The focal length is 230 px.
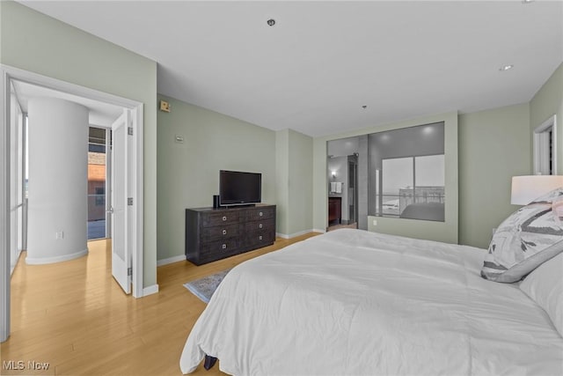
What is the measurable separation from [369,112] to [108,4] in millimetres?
3753

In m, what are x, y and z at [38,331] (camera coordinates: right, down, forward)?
(-1.97, 1.16, 1.83)

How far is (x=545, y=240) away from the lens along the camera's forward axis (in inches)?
42.3

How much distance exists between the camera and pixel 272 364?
1144 mm

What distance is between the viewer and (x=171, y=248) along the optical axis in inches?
140

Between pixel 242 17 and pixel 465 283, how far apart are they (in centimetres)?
242

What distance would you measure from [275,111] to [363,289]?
3.56m

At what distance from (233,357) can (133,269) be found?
5.74 feet

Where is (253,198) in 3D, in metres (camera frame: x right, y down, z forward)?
(-0.56, 0.21, 4.55)

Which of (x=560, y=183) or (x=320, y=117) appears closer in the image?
(x=560, y=183)

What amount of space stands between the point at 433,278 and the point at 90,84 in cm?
314

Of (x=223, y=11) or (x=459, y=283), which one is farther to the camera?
(x=223, y=11)

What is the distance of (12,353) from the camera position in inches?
62.7

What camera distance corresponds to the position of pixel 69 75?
1999 mm

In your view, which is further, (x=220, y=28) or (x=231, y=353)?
(x=220, y=28)

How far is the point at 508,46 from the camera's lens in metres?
2.19

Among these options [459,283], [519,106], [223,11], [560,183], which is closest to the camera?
[459,283]

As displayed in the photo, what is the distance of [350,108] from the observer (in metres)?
3.96

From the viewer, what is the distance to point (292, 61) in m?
2.49

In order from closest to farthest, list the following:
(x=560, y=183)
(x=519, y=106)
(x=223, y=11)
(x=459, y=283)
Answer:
1. (x=459, y=283)
2. (x=223, y=11)
3. (x=560, y=183)
4. (x=519, y=106)

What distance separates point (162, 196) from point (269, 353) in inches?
118

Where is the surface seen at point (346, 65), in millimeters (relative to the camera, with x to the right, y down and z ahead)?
(739, -1397, 2584)

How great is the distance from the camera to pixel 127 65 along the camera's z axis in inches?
91.8
